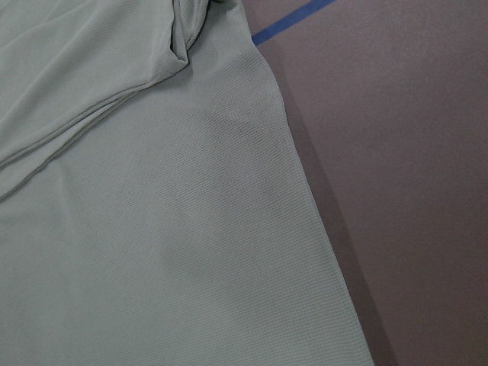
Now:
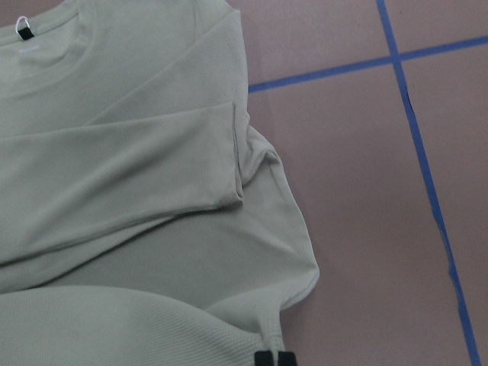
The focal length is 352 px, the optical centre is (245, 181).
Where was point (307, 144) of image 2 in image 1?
[340, 111]
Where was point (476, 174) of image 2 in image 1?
out of view
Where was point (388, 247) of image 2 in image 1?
out of view
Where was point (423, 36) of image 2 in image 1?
out of view
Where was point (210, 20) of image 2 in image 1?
out of view
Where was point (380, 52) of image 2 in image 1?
out of view
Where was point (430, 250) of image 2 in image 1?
out of view
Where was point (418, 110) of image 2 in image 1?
out of view
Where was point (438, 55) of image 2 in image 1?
out of view
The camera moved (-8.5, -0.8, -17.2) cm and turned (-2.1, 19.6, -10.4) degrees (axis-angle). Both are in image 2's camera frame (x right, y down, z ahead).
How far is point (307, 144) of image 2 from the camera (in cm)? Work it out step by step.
Same point in image 1: (340, 111)
Lens distortion: small
Corrected for the turn = (340, 111) rotated by (2.1, -19.6, 10.4) degrees = (230, 107)
Shift in x = 230 - 307 = -77 px
Pixels from centre = 230 - 245 = -15 px
Depth = (focal length * move right - pixels from centre * move ahead) / shift = (352 * (-8.5) - (-15) * (-17.2)) / (-77) = (-2992 - 258) / (-77) = -3250 / (-77) = 42.2 cm
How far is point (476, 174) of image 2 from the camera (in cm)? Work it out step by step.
Same point in image 1: out of view, so can't triangulate
Depth by eye ≈ 40.6 cm
